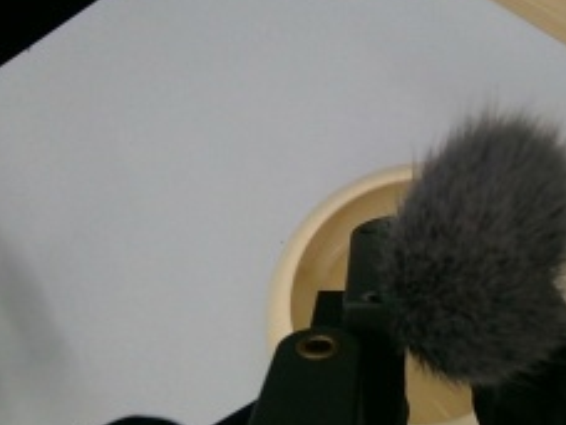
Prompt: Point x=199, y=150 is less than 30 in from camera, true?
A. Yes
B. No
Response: A

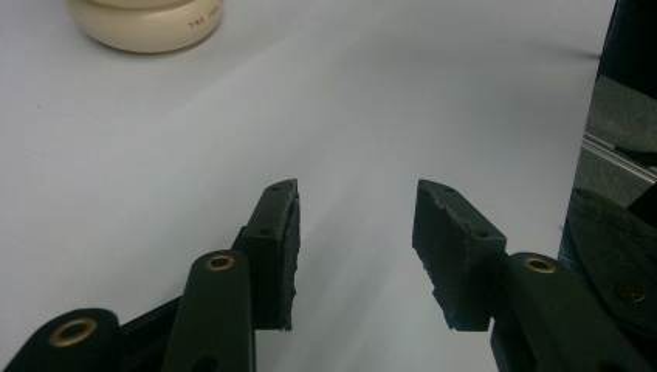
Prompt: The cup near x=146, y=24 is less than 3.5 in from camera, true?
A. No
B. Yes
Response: A

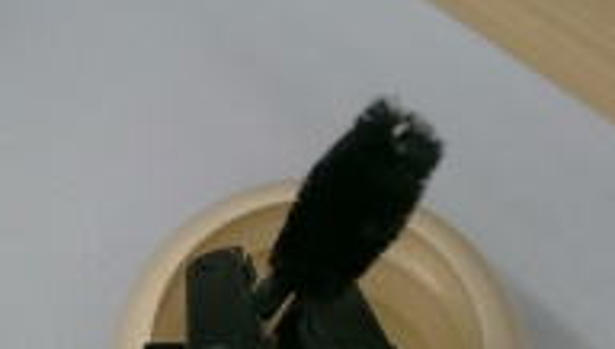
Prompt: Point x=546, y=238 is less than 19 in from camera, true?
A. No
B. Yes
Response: B

